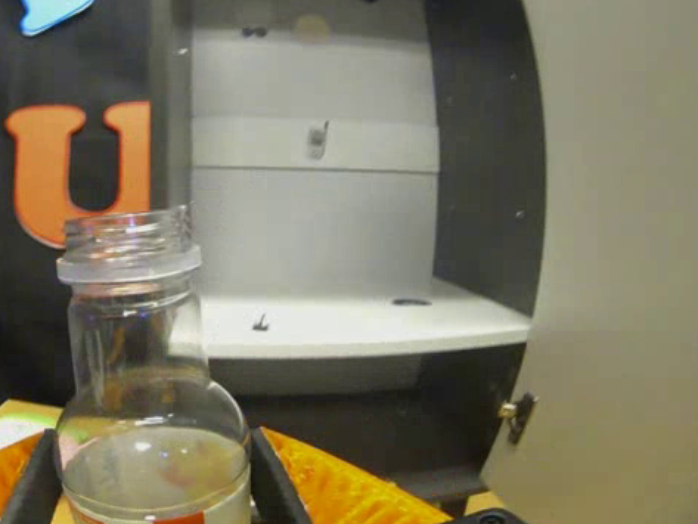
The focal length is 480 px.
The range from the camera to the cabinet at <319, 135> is 579mm.
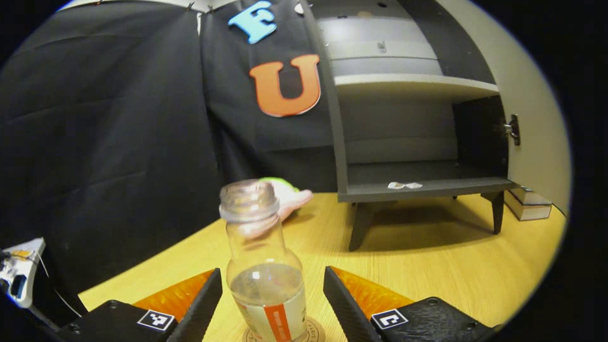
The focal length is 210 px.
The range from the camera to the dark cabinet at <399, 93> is 351mm.
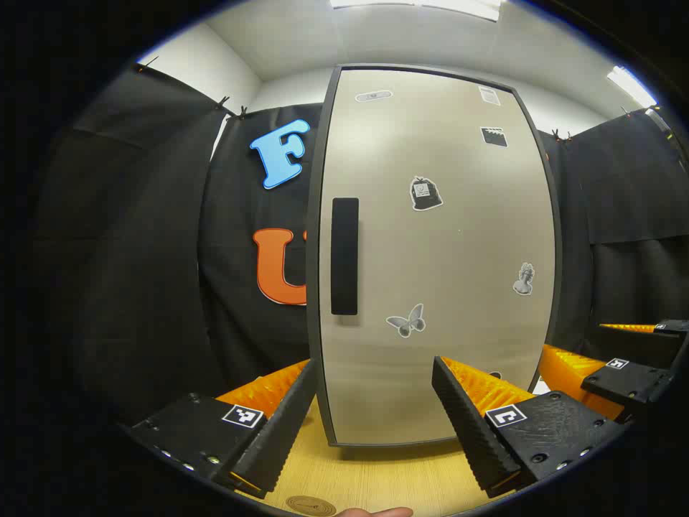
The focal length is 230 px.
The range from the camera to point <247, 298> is 780mm.
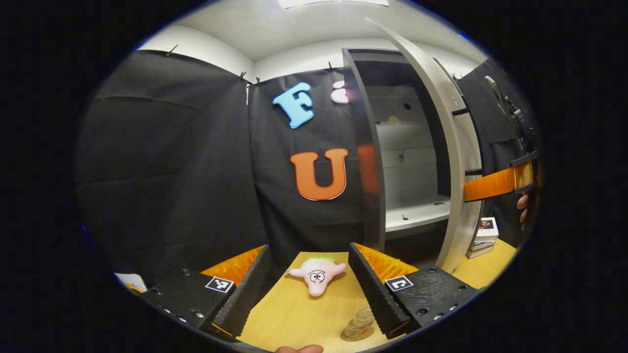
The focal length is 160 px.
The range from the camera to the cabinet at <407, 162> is 541mm.
